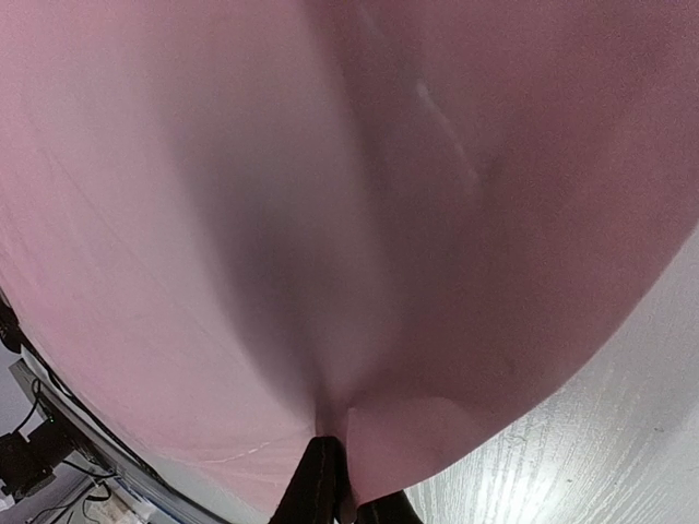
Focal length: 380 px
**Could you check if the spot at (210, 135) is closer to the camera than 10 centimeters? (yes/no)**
Yes

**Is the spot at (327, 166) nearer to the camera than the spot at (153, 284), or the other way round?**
The spot at (327, 166)

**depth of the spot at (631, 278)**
5.5 centimeters

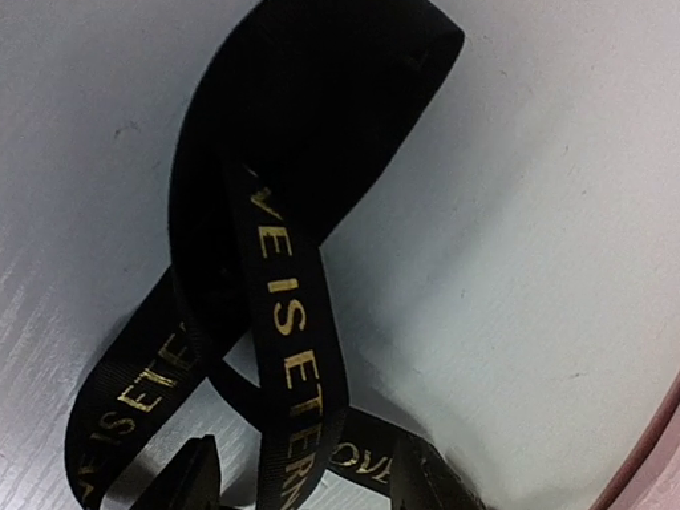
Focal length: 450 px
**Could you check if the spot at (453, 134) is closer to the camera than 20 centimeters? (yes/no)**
Yes

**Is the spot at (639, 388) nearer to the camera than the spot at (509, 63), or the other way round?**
The spot at (509, 63)

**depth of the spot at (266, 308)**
8.3 centimeters

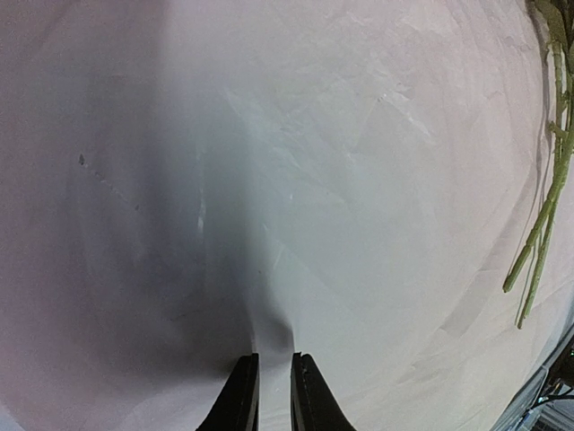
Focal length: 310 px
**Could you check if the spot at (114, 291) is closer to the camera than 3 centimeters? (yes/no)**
No

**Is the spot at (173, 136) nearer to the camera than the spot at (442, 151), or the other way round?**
The spot at (173, 136)

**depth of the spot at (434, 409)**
15.9 centimeters

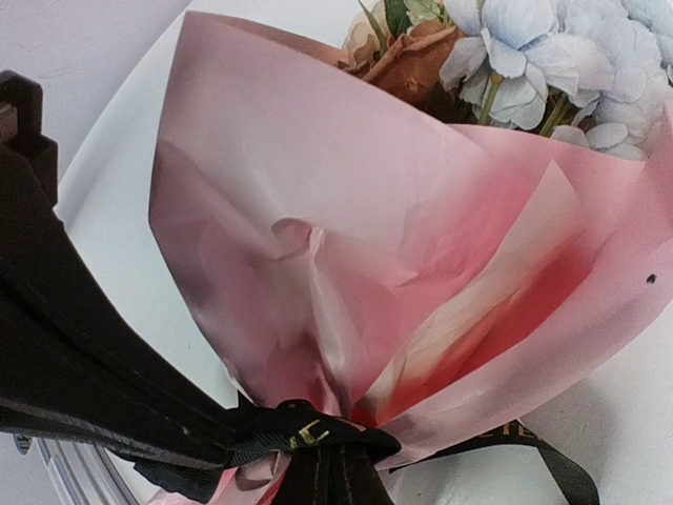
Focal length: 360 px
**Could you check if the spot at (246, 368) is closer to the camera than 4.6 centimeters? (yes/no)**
No

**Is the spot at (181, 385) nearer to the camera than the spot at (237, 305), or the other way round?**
The spot at (181, 385)

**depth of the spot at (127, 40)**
45.8 centimeters

